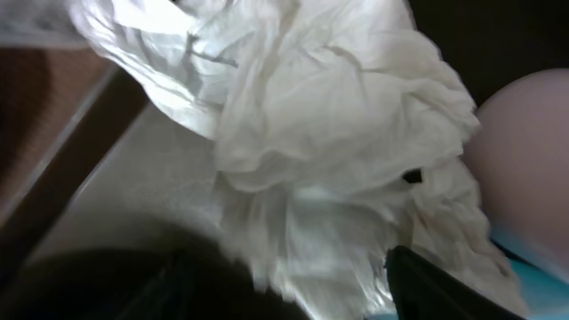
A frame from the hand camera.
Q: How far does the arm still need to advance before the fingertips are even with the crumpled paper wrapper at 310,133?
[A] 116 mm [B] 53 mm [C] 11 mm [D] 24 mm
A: [D]
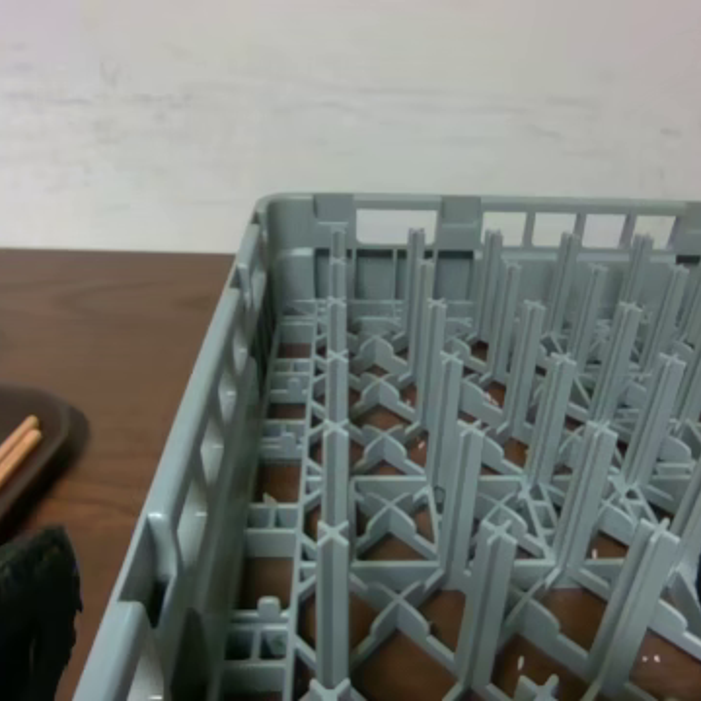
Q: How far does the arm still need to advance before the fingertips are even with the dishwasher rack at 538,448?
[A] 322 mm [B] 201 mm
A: [B]
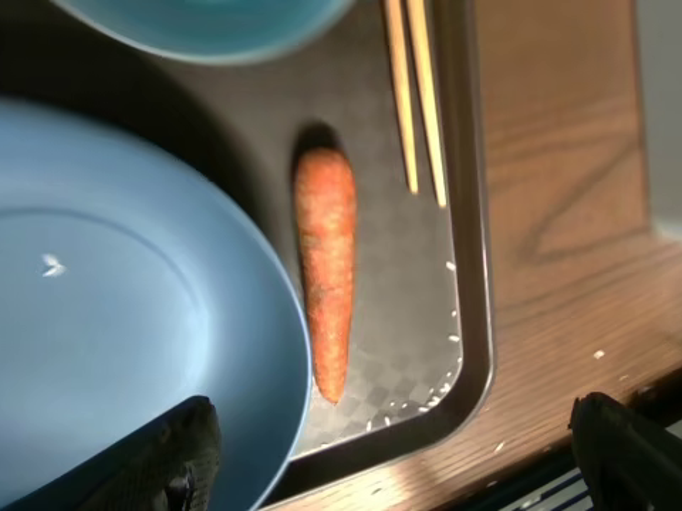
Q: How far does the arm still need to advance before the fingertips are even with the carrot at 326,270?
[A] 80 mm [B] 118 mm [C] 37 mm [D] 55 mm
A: [B]
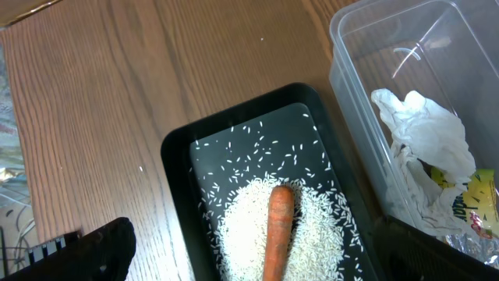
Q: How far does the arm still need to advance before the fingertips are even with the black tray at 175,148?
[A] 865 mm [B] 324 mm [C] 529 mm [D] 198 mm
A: [D]
